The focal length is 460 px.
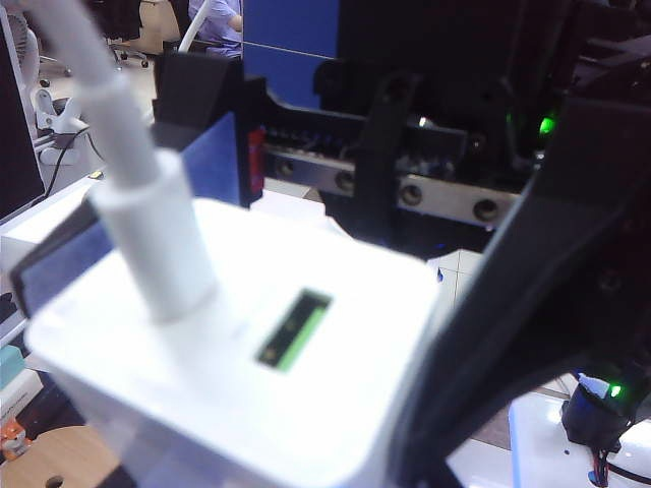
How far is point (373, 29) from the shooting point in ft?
0.413

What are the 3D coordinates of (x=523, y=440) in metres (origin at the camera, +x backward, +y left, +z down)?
(-0.510, -0.208, 0.215)

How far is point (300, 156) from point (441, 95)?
0.138 ft

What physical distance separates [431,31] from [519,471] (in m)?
0.490

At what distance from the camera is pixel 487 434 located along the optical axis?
0.522 meters

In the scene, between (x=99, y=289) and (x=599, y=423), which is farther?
(x=599, y=423)

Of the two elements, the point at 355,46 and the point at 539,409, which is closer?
the point at 355,46

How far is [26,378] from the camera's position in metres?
0.446

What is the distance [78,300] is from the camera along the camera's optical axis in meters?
0.061

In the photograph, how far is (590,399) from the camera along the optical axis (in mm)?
498

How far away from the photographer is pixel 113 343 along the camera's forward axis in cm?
5.7

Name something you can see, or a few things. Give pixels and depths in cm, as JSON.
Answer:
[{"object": "white charger", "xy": [235, 367], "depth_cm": 5.2}]

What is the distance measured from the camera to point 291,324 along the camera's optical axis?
0.055 m

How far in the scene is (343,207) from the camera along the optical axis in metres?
0.138

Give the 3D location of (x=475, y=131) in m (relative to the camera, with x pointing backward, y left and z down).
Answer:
(-0.122, -0.037, -0.030)

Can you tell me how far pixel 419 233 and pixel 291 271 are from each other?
0.264 ft

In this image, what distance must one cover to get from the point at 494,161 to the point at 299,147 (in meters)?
0.054
